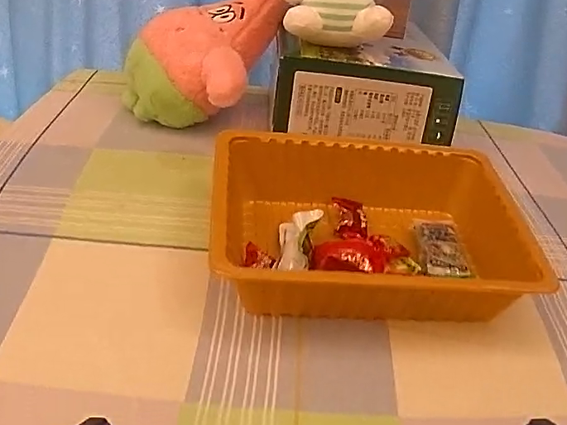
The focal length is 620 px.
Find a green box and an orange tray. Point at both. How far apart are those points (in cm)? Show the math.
Green box: at (384, 88), depth ≈ 64.5 cm
Orange tray: at (269, 178), depth ≈ 59.5 cm
Gap across the image ≈ 16.0 cm
Depth gap = 64.5 − 59.5 = 5.0 cm
Straight-line distance = √(gap across the image² + depth gap²) = √(16.0² + 5.0²) = 16.8 cm
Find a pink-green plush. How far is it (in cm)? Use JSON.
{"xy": [191, 59], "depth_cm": 67.0}
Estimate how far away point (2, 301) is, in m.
0.45
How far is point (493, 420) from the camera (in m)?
0.43
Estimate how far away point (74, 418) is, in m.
0.38
